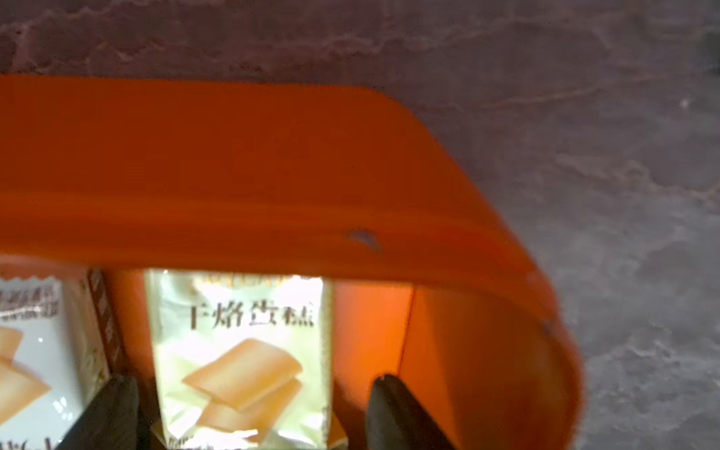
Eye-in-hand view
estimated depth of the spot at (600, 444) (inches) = 7.0
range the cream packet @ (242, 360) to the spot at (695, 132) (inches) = 4.5
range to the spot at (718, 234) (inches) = 5.6
